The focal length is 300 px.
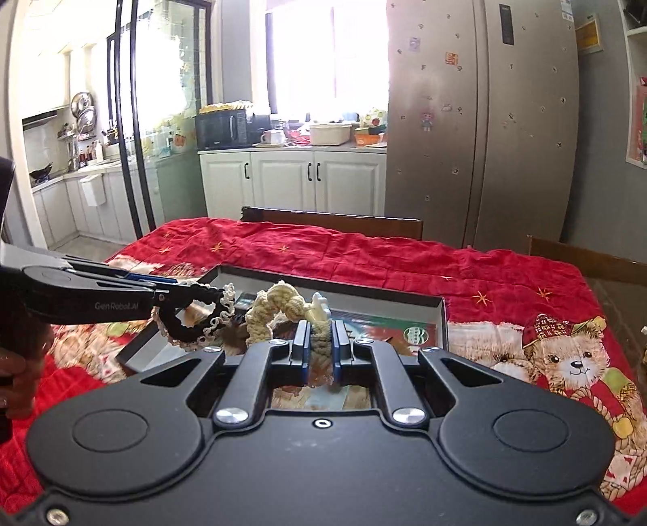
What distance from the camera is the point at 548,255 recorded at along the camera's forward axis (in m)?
0.534

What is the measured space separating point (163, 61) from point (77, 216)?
7.252ft

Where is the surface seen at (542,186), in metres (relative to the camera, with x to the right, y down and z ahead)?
(0.993, -0.311, 1.066)

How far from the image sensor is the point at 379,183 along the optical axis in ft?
5.533

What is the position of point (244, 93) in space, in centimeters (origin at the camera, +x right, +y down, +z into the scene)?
(-61.2, -127.1, 205.9)

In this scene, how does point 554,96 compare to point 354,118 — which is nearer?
point 554,96

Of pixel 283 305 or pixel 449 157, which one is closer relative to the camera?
pixel 283 305

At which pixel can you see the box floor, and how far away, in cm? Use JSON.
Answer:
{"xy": [404, 331], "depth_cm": 33.8}

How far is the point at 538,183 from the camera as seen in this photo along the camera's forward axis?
106.9 centimetres

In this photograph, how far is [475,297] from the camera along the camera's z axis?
0.391 m

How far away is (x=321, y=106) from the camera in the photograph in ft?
6.604

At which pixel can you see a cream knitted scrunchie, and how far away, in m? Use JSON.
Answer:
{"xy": [279, 303], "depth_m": 0.157}

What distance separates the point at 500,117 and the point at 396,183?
0.575m

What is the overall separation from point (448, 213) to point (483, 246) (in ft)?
0.777

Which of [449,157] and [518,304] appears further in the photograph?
[449,157]

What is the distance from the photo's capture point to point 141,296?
0.511ft

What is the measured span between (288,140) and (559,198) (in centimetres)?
163.4

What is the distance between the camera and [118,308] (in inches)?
5.39

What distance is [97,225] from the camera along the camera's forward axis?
251.8cm
